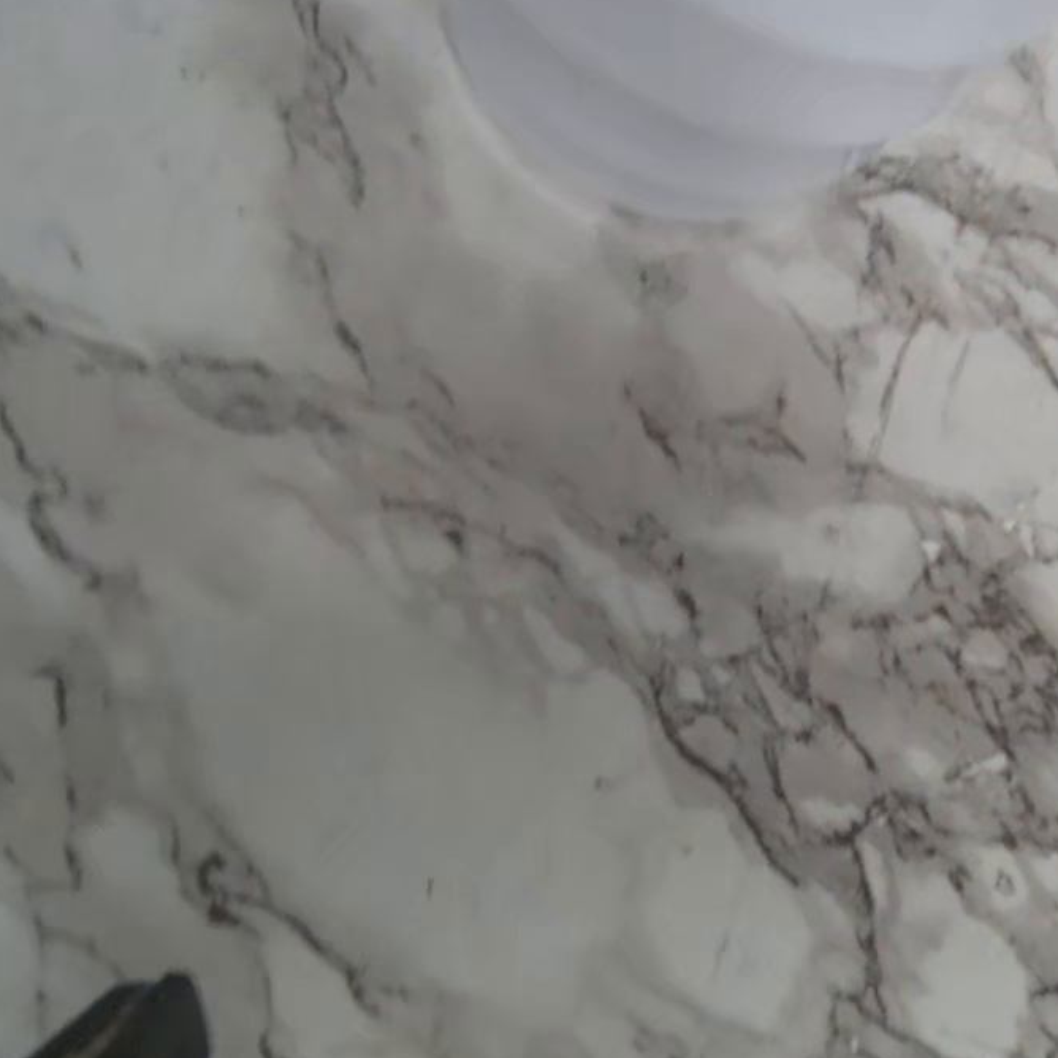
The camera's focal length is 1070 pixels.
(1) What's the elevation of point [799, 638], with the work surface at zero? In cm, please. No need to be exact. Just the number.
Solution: 0
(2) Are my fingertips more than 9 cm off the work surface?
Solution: No
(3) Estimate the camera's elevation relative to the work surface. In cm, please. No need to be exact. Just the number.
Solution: 16
